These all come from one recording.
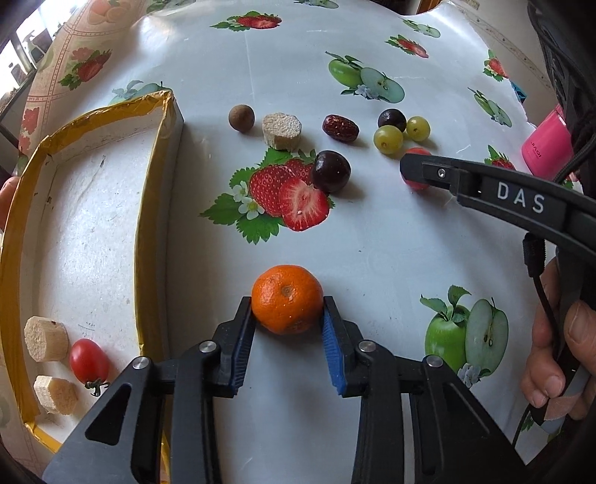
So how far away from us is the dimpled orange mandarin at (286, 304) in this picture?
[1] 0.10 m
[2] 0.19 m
[1] 0.10 m
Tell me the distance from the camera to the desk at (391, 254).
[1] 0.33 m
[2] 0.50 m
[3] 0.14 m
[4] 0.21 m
[3] 0.14 m
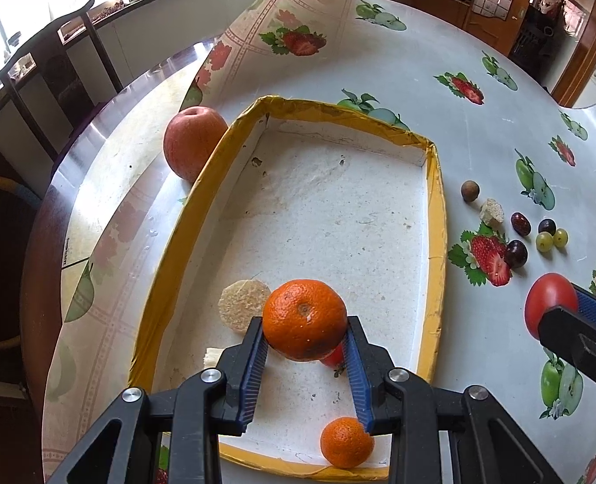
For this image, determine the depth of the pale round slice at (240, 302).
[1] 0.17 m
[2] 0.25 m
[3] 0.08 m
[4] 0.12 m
[1] 0.17 m
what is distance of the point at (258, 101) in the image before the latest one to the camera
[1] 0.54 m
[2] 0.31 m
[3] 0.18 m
[3] 0.18 m
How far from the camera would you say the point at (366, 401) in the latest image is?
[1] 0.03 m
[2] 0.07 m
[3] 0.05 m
[2] 0.07 m
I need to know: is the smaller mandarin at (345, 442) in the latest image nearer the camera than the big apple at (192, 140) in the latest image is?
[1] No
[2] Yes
[2] Yes
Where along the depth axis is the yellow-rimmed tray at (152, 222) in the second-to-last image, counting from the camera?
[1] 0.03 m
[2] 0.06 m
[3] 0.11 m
[3] 0.11 m
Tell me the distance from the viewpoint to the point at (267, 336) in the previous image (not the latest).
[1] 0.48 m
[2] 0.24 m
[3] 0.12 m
[3] 0.12 m
